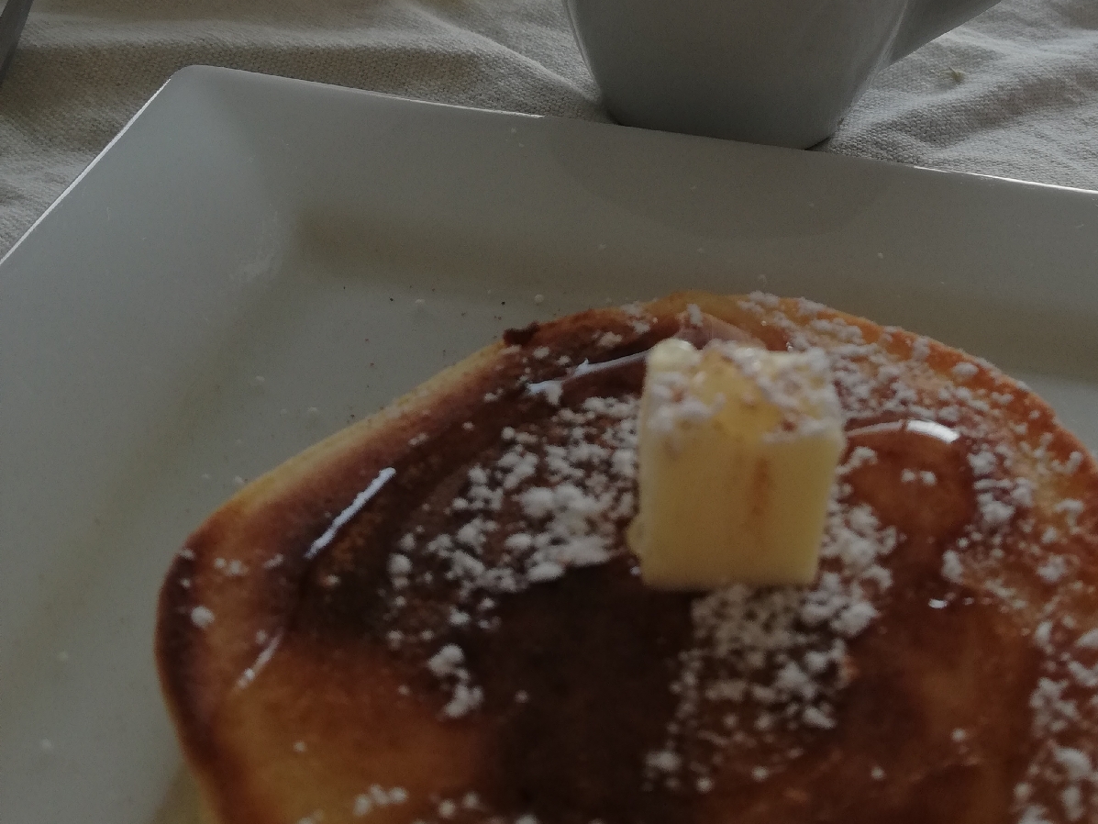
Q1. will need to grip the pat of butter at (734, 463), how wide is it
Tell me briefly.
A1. For the pat of butter at (734, 463), the width is 2.2 centimetres.

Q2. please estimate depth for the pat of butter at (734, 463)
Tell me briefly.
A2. From the lens, the pat of butter at (734, 463) is about 24.8 centimetres away.

